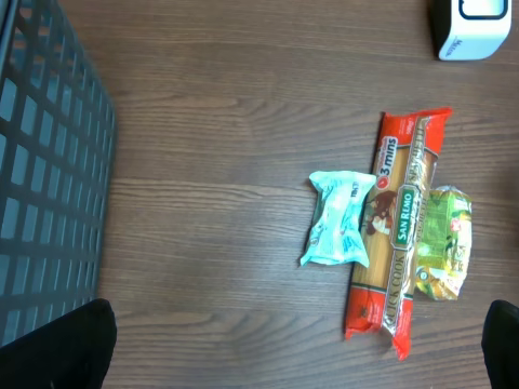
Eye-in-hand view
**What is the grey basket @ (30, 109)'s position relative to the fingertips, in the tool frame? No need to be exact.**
Left by 193 mm, up by 17 mm and forward by 185 mm.

